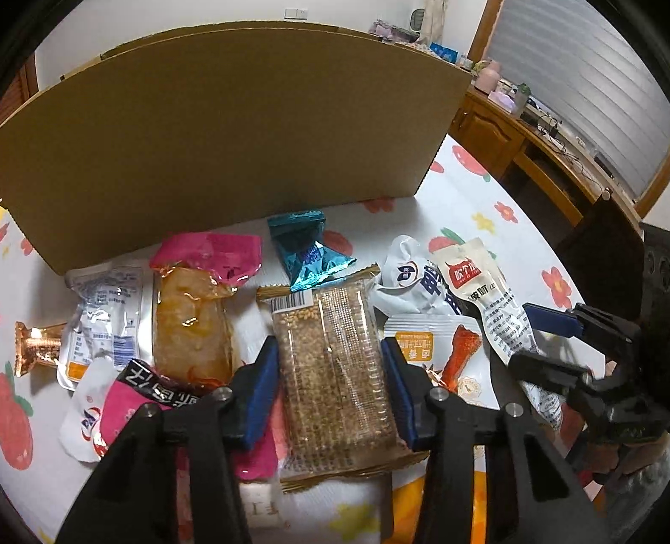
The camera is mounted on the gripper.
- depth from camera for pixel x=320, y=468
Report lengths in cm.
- 8.3 centimetres
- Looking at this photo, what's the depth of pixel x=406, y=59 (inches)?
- 4.0 inches
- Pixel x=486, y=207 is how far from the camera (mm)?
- 246 millimetres
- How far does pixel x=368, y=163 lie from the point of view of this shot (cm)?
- 16.6 centimetres
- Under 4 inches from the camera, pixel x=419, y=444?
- yes
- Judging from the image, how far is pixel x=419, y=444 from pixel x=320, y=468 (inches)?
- 1.9 inches
